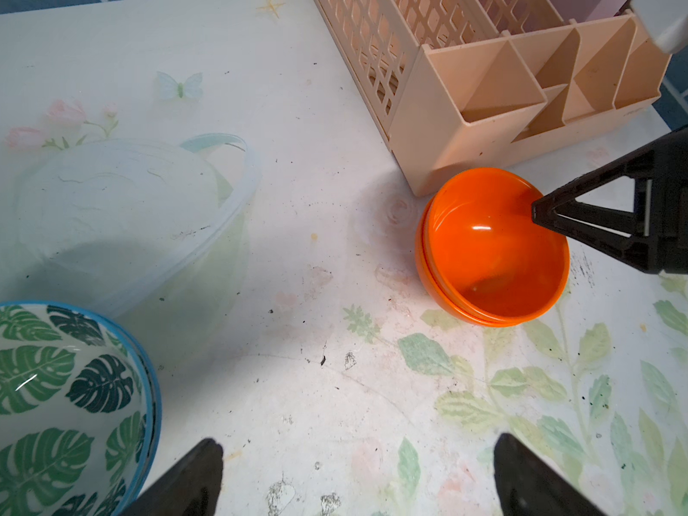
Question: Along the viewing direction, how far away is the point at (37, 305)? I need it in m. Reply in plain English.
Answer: The distance between the lens and the point at (37, 305) is 0.153 metres.

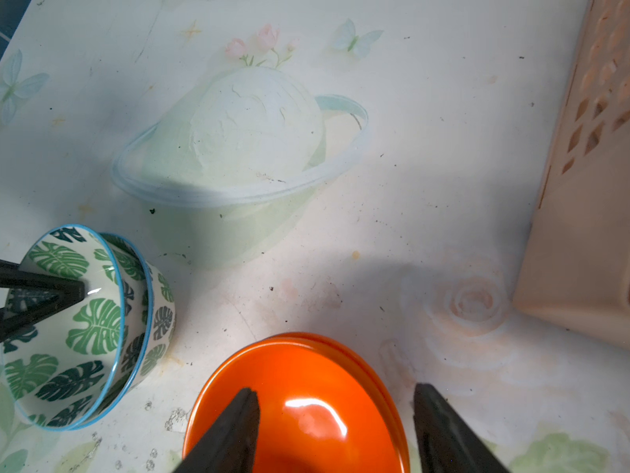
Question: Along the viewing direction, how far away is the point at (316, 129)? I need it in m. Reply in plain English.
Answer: The distance between the lens and the point at (316, 129) is 0.243 metres.

